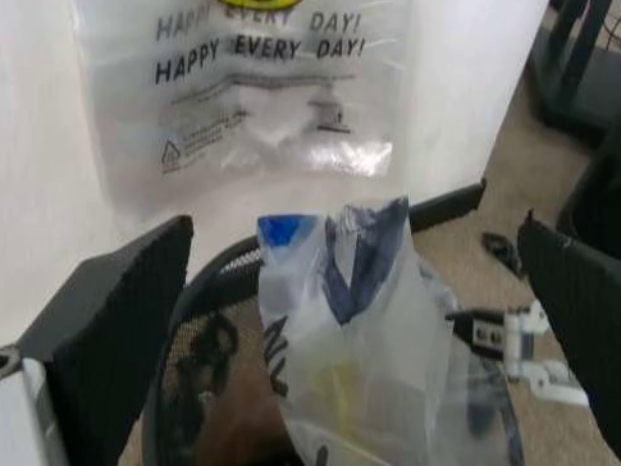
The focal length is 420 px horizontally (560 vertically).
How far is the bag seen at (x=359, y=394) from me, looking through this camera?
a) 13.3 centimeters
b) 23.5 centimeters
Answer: b)
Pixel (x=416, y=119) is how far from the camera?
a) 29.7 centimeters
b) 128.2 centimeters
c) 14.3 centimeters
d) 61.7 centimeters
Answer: d)
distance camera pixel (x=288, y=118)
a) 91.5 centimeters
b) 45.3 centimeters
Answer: b)
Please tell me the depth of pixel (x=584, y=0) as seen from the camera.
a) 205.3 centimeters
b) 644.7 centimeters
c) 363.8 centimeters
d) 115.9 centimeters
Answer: d)
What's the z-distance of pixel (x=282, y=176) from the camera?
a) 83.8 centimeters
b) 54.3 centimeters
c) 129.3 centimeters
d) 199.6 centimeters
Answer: b)
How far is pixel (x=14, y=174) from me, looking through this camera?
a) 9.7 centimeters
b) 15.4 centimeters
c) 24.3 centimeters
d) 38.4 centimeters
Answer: d)
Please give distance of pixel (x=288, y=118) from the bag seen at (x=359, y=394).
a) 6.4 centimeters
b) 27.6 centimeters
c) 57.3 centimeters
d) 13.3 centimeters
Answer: b)
